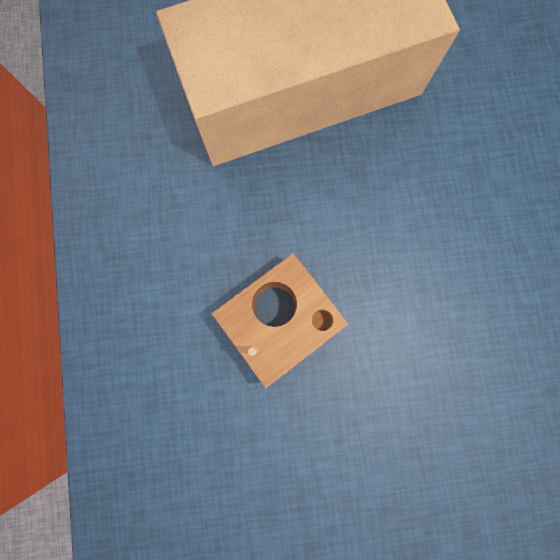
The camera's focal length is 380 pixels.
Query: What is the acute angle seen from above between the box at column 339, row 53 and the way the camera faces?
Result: 68°
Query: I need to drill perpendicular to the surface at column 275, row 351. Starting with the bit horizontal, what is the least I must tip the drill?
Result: 90°
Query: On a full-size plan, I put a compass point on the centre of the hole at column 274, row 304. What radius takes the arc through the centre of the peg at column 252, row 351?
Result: 3.4 centimeters
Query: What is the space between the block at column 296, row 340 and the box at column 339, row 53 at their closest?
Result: 9.7 centimeters
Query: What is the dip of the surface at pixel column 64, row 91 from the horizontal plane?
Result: 0°
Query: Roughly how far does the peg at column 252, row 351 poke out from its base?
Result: 2.6 centimeters
